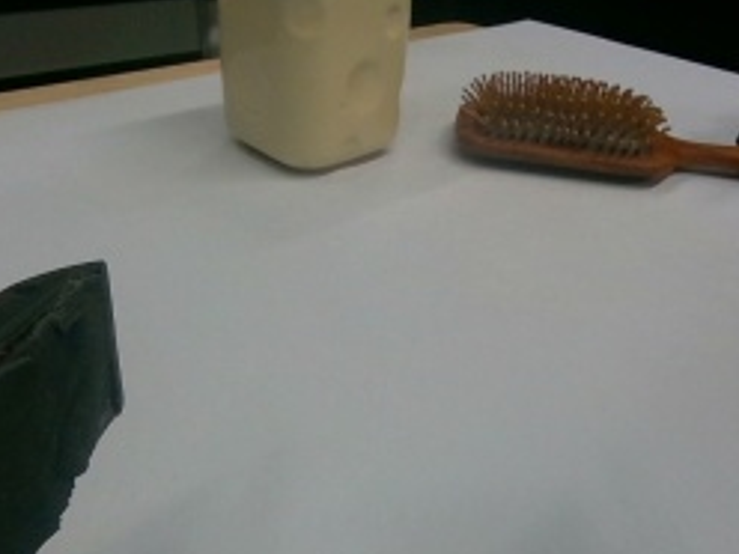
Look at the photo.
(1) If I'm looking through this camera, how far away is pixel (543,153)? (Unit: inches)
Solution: 14.6
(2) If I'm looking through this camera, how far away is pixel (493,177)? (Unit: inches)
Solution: 14.7
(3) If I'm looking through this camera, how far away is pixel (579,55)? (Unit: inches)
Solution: 24.2
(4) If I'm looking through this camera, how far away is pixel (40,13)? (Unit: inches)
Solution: 61.3
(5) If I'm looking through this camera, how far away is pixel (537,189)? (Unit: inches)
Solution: 14.2
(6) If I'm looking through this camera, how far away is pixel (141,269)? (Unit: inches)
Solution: 10.7
